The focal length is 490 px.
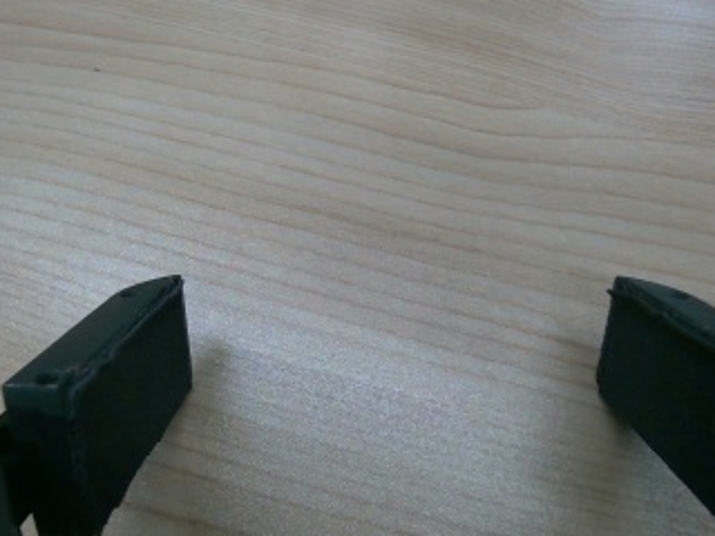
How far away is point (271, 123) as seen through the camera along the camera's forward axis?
0.134 meters

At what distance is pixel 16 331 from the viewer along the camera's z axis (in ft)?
0.349

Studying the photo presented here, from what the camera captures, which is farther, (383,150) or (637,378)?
(383,150)

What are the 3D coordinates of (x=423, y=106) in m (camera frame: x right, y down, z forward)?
(0.019, -0.046, 0.138)

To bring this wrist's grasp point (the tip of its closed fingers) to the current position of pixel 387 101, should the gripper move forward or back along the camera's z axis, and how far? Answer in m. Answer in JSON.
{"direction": "forward", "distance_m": 0.026}

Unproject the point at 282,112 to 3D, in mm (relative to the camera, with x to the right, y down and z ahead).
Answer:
(-21, -44, 136)

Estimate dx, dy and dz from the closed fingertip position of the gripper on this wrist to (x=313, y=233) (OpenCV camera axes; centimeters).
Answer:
(-1.8, -1.5, 0.6)

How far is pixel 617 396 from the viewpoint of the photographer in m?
0.088

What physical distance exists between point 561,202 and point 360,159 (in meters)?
0.053

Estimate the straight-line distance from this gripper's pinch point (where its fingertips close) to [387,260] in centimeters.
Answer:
0.9

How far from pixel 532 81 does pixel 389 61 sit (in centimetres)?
4.2

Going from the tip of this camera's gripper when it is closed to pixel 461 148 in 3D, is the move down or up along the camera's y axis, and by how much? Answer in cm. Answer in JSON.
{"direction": "up", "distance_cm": 3.9}

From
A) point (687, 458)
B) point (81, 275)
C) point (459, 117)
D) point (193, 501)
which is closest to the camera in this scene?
point (687, 458)

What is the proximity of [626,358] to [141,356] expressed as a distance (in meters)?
0.077

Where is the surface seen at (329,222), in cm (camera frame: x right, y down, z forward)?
(-0.7, -1.1, 12.0)

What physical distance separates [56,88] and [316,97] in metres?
0.076

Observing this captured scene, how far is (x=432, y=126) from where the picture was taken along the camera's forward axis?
5.28 inches

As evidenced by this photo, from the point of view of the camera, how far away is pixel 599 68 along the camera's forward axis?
145mm

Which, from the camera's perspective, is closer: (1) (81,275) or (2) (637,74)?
(1) (81,275)

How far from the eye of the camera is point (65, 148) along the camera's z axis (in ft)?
0.425

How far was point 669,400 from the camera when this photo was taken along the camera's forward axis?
2.87 inches

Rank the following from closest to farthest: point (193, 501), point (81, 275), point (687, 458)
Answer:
point (687, 458) < point (193, 501) < point (81, 275)

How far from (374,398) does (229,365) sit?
3.2 centimetres

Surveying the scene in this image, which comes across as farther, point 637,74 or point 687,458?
point 637,74

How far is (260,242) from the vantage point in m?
0.117

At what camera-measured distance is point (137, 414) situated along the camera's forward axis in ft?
0.225

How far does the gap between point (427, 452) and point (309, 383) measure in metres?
0.028
